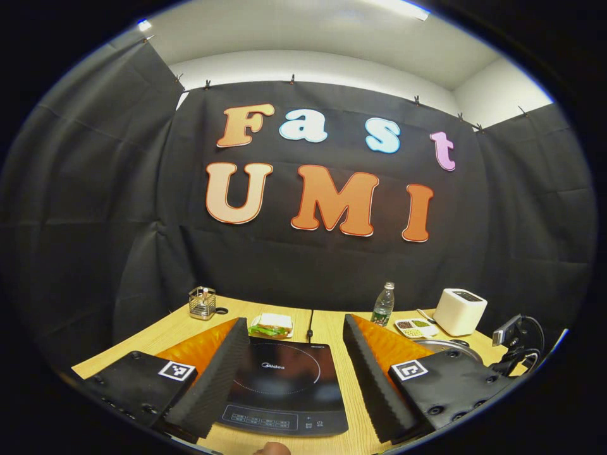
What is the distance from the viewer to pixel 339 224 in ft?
2.929

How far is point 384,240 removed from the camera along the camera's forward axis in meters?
0.888

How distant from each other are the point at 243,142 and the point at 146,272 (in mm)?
852

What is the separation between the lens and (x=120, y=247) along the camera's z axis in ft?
1.913

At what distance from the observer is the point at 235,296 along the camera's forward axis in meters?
0.917

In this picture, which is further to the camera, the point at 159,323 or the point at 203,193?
the point at 203,193

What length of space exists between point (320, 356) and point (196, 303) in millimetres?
454

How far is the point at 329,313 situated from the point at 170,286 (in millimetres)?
795

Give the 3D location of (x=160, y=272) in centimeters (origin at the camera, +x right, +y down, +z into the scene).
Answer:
(-70.6, 25.4, 79.6)

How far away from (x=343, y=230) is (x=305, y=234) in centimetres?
17.4

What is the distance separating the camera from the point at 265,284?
2.983ft

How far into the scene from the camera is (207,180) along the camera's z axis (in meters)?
0.894

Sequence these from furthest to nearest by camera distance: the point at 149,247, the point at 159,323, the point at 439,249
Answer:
the point at 439,249
the point at 149,247
the point at 159,323

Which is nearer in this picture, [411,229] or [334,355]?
[334,355]

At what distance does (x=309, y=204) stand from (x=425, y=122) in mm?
892

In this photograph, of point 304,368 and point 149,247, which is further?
point 149,247

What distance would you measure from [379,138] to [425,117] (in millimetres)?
412

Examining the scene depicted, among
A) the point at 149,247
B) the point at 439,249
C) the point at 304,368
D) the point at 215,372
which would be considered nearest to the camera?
the point at 215,372

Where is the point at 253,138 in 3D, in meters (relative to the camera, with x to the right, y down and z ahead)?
(-0.236, -0.492, 0.877)

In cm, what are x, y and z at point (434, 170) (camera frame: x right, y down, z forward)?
(69.5, -34.2, 86.5)

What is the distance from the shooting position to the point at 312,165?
34.59 inches

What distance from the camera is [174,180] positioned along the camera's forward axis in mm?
842

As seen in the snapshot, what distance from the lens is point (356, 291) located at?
0.901 m
